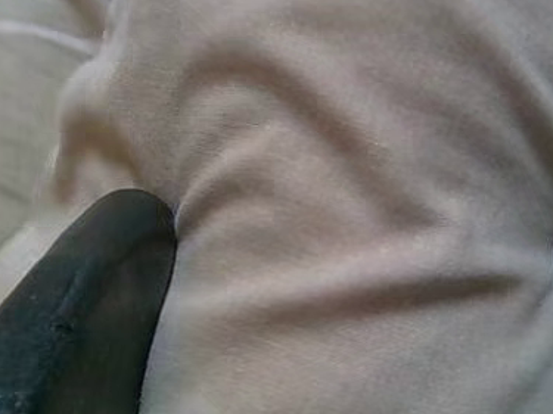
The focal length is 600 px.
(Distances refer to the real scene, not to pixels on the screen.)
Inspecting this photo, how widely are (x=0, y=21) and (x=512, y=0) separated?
0.113m

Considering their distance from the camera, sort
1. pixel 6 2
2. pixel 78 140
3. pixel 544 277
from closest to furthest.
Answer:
pixel 544 277
pixel 78 140
pixel 6 2

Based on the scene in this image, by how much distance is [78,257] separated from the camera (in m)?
0.078

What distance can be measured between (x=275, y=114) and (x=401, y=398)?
0.043m

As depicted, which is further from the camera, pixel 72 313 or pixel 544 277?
pixel 544 277

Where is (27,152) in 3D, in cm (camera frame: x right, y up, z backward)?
(-5.6, 1.2, -13.9)

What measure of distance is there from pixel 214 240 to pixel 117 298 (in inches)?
0.70

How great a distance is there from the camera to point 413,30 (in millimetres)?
84

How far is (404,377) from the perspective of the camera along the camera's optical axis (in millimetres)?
76

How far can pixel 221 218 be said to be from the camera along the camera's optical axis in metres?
0.090

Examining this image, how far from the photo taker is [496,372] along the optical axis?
0.079 metres

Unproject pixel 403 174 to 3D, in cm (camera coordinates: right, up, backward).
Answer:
(1.8, 0.5, -8.3)

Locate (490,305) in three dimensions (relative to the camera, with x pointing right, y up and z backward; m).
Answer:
(0.030, -0.014, -0.083)

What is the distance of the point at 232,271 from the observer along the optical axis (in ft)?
0.283

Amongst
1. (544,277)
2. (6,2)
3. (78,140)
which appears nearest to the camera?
(544,277)

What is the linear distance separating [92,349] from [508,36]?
0.227 ft

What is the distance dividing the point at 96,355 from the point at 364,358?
1.29 inches

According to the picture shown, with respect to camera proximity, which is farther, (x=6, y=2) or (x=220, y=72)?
(x=6, y=2)

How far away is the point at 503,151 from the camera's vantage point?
85 millimetres

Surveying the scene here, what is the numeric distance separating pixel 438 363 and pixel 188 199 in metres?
0.045

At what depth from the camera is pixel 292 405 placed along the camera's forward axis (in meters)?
0.075

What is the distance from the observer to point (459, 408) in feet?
0.249
